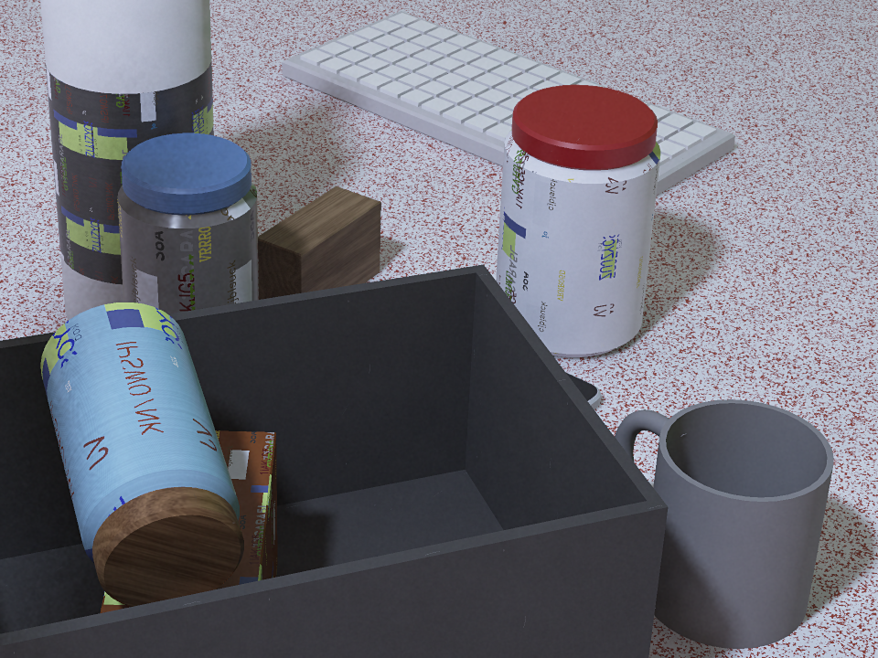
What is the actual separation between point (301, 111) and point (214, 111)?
0.197 feet

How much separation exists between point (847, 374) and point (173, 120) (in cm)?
39.8

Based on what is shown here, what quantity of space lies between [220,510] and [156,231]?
0.260m

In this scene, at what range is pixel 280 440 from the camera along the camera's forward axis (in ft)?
3.011

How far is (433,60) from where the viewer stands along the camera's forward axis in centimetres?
136.2

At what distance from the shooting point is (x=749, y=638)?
0.864 metres

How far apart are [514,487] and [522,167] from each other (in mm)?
197

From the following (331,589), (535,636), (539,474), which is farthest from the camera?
(539,474)

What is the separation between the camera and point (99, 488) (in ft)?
2.399

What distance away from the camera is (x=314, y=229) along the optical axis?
108.0 cm

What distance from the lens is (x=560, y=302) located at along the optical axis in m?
1.043

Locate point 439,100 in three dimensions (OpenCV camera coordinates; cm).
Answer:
(0.0, -15.7, 130.5)

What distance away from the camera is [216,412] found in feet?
2.939

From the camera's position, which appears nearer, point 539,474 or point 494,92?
point 539,474

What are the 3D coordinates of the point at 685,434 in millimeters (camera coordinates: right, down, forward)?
(115, 49, 884)

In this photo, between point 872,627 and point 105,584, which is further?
point 872,627

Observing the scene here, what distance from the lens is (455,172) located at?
4.111ft

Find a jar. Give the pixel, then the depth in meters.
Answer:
(187, 224), 0.950 meters
